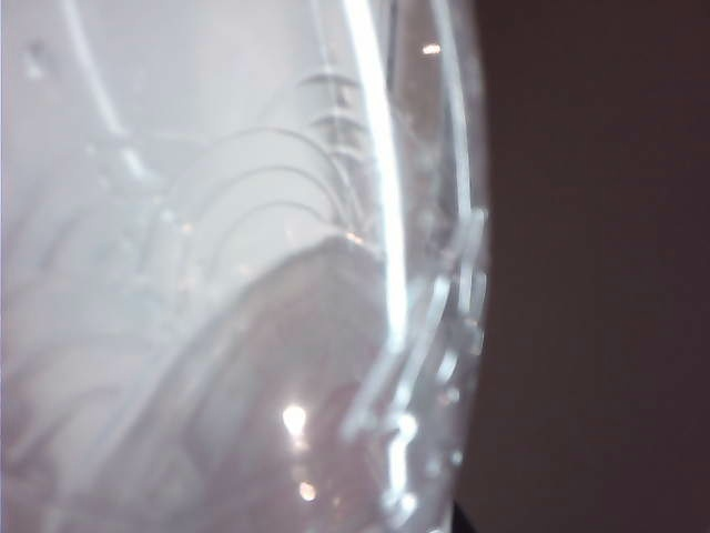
Prompt: Let me know the depth of the point at x=587, y=49.
Response: 45 cm

Prompt: Give me the depth of the point at x=596, y=389.
Response: 43 cm

Prompt: How far is the point at x=495, y=31 to the point at x=655, y=111?
Response: 16 cm

Prompt: Range to the point at x=495, y=31?
Response: 49 cm

Prompt: What's the z-distance of the point at x=671, y=101 from the camera?
Response: 42 cm

Prompt: how far is it the point at x=596, y=389 to the point at x=556, y=114
Response: 24 cm

Prompt: What's the distance from my viewpoint to the point at x=556, y=114?
Response: 46 cm

Prompt: Tell me the distance from the viewpoint to the point at x=655, y=111.
Response: 42 cm

